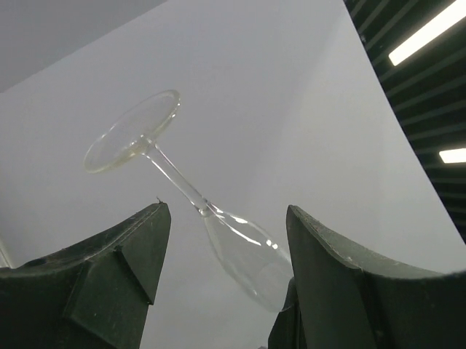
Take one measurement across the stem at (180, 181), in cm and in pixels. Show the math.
Actual size ≈ 19.8 cm
Edge pixels: (148, 148), (209, 210)
Apparent size = √((209 - 148)² + (210 - 148)²) = 87 px
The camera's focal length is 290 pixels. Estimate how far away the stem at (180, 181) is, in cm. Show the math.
Distance from the camera = focal length × actual size / apparent size = 290 × 19.8 / 87 = 66.0 cm
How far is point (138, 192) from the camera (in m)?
0.645
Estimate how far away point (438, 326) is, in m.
0.040
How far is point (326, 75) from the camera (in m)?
0.677
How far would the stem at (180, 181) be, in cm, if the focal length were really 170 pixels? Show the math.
Distance from the camera = focal length × actual size / apparent size = 170 × 19.8 / 87 = 38.7 cm
